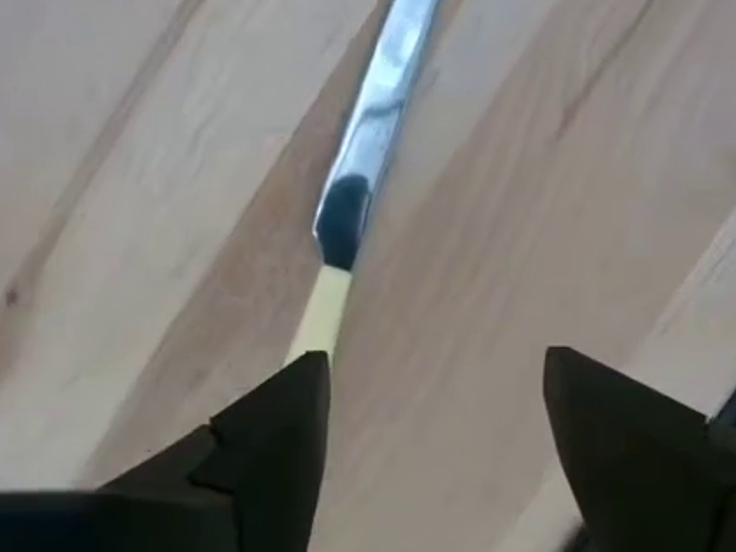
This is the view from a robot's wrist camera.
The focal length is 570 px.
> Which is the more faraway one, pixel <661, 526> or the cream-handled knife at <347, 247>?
It would be the cream-handled knife at <347, 247>.
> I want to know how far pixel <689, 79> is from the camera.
Around 18.4 centimeters.
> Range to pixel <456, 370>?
Pixel <456, 370> sits about 19.4 centimeters away.
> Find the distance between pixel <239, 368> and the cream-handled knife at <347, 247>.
The distance is about 5.3 centimeters.
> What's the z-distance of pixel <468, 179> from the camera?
18.2 centimeters from the camera.
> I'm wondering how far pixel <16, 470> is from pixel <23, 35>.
Roughly 13.4 centimeters in a straight line.
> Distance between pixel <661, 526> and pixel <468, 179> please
About 13.0 centimeters.
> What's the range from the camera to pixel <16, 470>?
Estimated at 18.4 centimeters.
